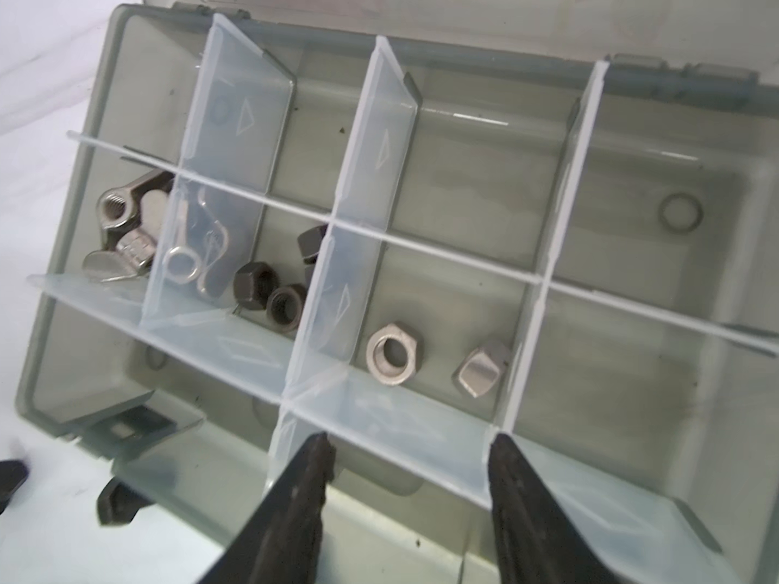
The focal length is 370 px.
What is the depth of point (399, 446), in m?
0.121
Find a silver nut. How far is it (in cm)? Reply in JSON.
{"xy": [391, 374], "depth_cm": 16.6}
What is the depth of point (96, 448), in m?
0.163
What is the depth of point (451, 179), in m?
0.173
